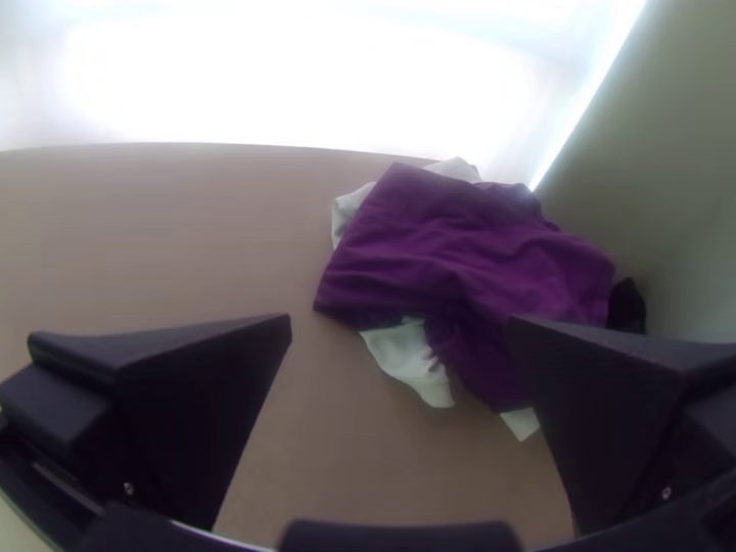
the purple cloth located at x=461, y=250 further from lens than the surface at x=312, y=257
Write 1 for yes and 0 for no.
0

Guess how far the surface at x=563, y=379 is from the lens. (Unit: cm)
About 7.3 cm.

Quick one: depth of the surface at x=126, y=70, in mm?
About 511 mm.

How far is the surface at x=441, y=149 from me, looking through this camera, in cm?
About 71.7 cm.

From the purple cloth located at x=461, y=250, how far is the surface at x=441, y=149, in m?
About 0.480 m.

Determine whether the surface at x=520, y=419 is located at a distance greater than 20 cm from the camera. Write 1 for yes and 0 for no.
1

